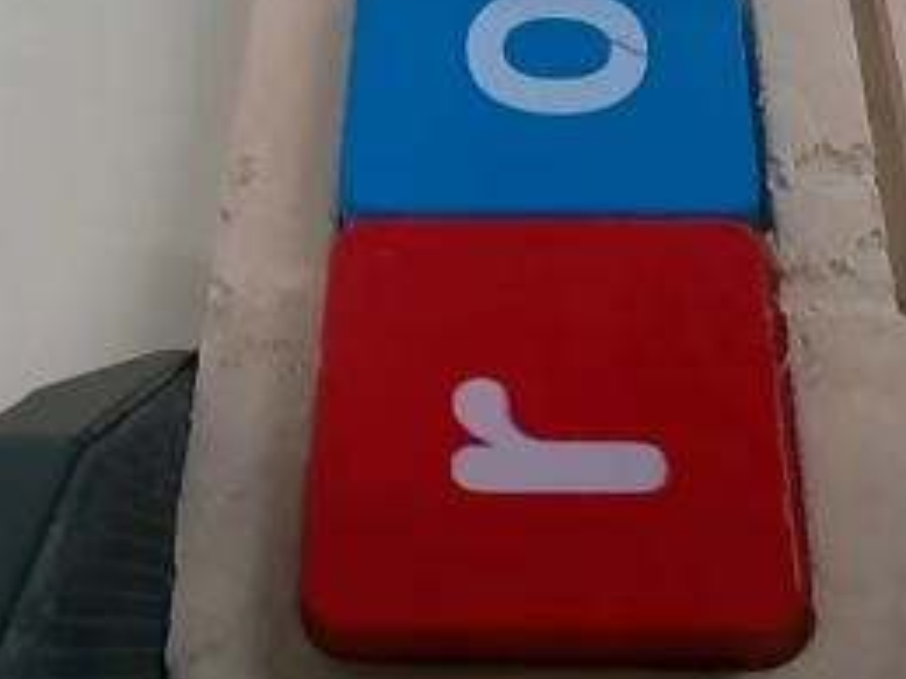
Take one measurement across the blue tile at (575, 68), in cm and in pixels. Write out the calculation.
Physical size ≈ 3.0 cm
Opposite edges: (352, 67), (751, 70)
Size in the image = sqrt((751 - 352)^2 + (70 - 67)^2) = 399 px
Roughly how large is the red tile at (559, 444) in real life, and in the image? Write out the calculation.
Physical size ≈ 3.0 cm
Opposite edges: (313, 444), (788, 444)
Size in the image = 788 - 313 = 475 px
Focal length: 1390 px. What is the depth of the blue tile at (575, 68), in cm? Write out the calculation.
Depth = focal length * physical size / size in the image = 1390 * 3.0 / 399 = 10.5 cm
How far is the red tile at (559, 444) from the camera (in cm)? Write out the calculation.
Depth = focal length * physical size / size in the image = 1390 * 3.0 / 475 = 8.8 cm
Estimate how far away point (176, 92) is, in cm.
12.8
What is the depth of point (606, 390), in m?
0.089
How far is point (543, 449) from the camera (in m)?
0.087
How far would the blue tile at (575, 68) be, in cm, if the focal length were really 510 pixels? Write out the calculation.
Depth = focal length * physical size / size in the image = 510 * 3.0 / 399 = 3.8 cm
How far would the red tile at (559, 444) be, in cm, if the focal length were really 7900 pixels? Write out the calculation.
Depth = focal length * physical size / size in the image = 7900 * 3.0 / 475 = 49.9 cm
